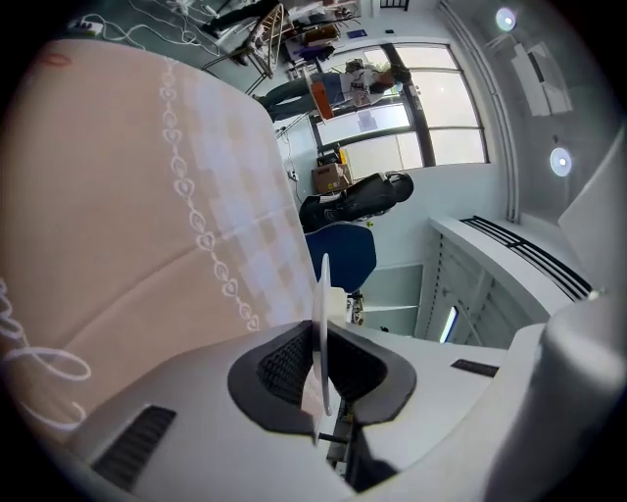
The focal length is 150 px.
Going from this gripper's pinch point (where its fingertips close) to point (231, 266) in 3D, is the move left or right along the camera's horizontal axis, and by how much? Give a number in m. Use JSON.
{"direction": "left", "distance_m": 0.086}

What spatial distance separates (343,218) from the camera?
1.022 meters

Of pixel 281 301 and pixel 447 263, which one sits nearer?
pixel 281 301

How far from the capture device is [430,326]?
3576 millimetres

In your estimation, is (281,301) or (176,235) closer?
(176,235)

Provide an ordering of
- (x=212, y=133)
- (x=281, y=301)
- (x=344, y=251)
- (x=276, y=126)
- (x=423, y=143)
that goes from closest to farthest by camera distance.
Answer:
1. (x=212, y=133)
2. (x=281, y=301)
3. (x=344, y=251)
4. (x=276, y=126)
5. (x=423, y=143)

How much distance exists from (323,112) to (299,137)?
5.265ft

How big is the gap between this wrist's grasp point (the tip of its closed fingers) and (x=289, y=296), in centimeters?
11.3

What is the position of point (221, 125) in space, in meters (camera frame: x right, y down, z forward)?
(-0.104, -0.139, 0.120)

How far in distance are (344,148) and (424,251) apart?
10.247 ft

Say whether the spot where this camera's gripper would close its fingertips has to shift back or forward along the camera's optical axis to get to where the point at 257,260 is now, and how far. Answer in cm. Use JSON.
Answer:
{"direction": "forward", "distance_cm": 5.3}

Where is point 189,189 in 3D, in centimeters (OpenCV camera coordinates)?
(-10.1, -4.9, 9.4)

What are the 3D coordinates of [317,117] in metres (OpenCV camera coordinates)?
(0.081, -3.093, 2.763)

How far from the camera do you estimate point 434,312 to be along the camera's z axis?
3358 mm

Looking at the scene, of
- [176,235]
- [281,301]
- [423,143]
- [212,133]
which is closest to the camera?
[176,235]

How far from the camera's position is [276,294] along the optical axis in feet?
0.609

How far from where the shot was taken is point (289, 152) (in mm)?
1748

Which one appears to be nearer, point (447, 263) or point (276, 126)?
point (276, 126)

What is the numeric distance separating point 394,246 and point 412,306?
6.879 feet

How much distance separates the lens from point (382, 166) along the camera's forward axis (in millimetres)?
2938

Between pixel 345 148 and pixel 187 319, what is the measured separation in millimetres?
3851

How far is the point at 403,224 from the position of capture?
10.071ft

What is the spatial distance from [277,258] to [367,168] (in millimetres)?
3647

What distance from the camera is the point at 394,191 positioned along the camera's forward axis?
814 millimetres

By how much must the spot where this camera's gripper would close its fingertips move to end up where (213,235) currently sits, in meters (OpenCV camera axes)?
(-0.096, -0.065, 0.004)

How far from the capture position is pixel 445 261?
273.7 cm

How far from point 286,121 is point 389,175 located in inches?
72.33
